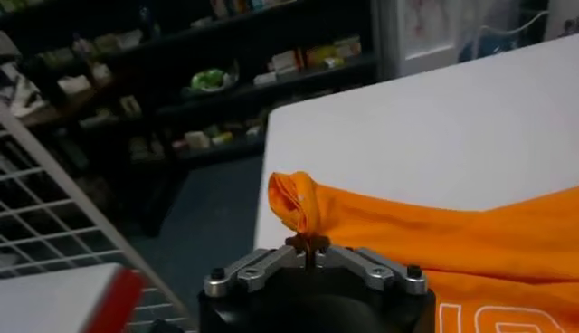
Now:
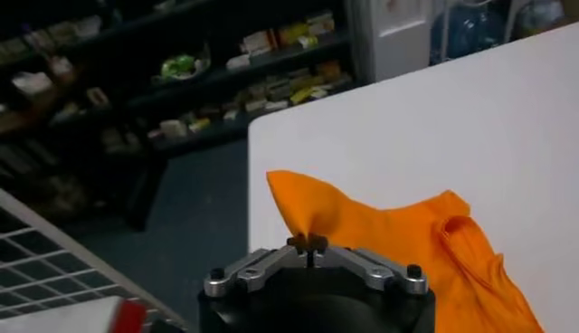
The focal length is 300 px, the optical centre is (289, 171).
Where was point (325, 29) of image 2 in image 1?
[351, 51]
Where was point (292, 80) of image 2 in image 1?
hidden
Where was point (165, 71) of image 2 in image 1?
[194, 82]
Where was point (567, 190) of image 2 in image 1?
out of view
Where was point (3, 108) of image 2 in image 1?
[44, 103]
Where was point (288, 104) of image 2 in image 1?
hidden
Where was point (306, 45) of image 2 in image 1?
[332, 65]
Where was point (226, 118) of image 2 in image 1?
[249, 133]
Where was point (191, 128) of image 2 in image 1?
[214, 140]
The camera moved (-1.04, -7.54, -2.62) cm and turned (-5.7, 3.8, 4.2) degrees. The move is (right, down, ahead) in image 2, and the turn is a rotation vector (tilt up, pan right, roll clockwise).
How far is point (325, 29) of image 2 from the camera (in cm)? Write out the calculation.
In image 1: (351, 51)
Lens distortion: small
Corrected for the turn = (351, 51) rotated by (5.7, -3.8, -4.2) degrees = (323, 13)
Disparity in y = 13 − 29 = -16 px
Pixels from centre = 13 − 171 = -158 px
Depth = (focal length × move down − pixels from centre × move ahead) / disparity = (300 × (-7.54) − (-158) × (-2.62)) / (-16) = (-2262 − 413.96) / (-16) = -2675.96 / (-16) = 167.2 cm
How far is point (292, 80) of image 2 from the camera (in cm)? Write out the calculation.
In image 1: hidden, so can't triangulate
Depth by eye ≈ 184.5 cm
